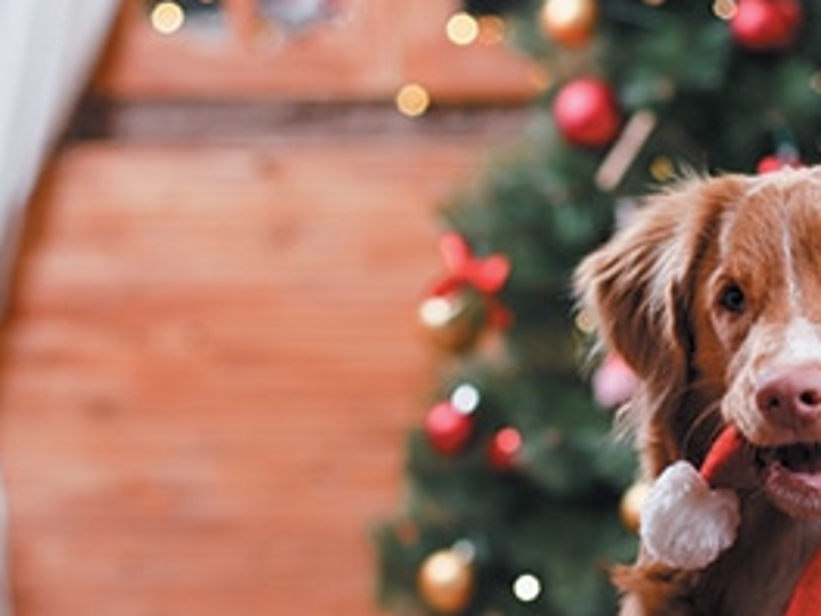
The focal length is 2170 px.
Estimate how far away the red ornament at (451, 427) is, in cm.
388.3
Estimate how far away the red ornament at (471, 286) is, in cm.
386.7
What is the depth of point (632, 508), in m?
3.46
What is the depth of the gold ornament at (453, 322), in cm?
390.6
